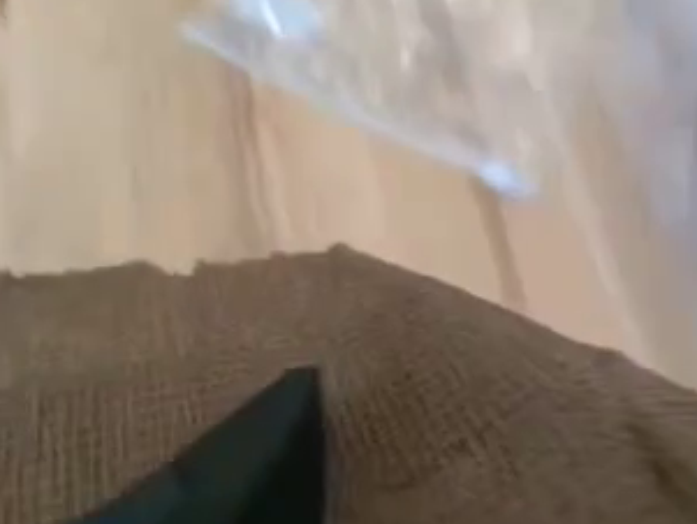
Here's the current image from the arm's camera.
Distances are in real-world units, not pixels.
The straight-line distance between point (329, 198) and point (59, 168) is 5.3 in.
The camera sees point (144, 184) at a depth of 14.6 in.
The actual distance between point (651, 272) and point (144, 184) is close to 9.5 in.
Measured point to point, point (624, 131) and point (165, 258) are 8.9 in apart.
Judging by eye, point (59, 168) is 14.9 in from the camera.
Comparing point (306, 376) with point (165, 258), the nearer to the camera is point (306, 376).
Measured from the camera, point (329, 198) is 14.1 in away.
